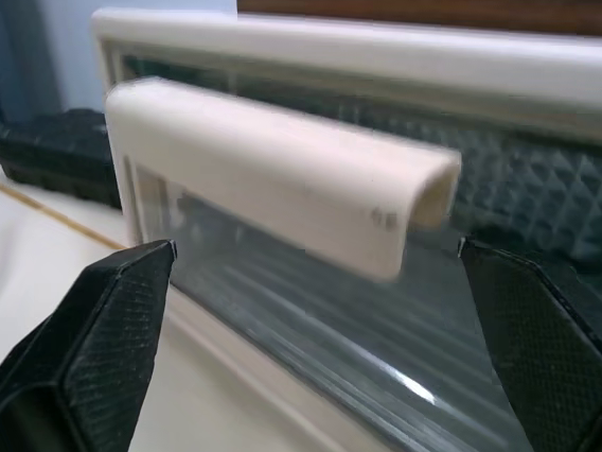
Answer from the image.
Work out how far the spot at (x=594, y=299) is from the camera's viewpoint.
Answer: 6.7 cm
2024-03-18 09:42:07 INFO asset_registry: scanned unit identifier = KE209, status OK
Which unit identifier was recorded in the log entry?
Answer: KE209
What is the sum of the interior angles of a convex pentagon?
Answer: The interior angles of a convex pentagon sum to 540 degrees.
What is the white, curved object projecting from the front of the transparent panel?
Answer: A handle
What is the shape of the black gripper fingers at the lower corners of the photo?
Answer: The gripper fingers are wedge-shaped, narrowing towards their tips.
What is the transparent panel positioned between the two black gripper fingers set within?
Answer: The transparent panel is set within a white frame.
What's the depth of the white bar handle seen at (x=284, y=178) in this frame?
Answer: 12.4 cm
